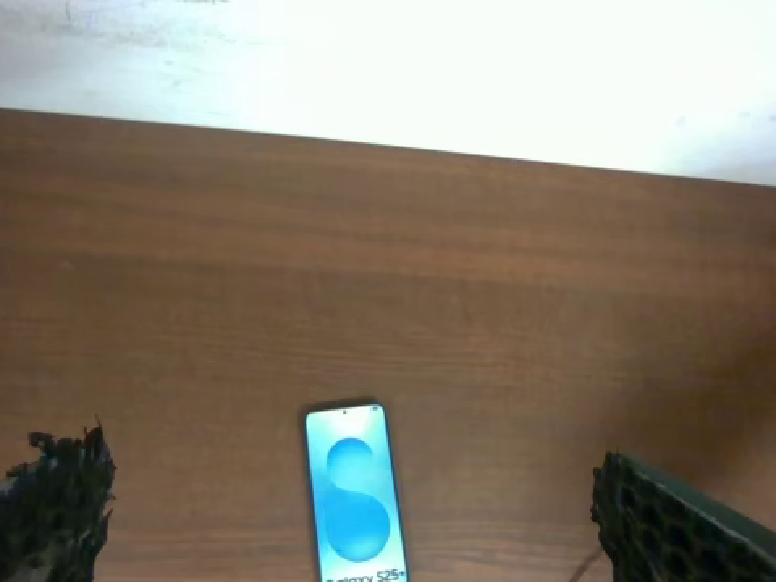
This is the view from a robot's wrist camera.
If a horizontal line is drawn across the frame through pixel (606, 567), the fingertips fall above it.
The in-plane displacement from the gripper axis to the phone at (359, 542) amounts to 3 millimetres left and 317 millimetres down.
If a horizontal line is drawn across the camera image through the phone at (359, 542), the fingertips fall above it.
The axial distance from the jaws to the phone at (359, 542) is 237 millimetres.
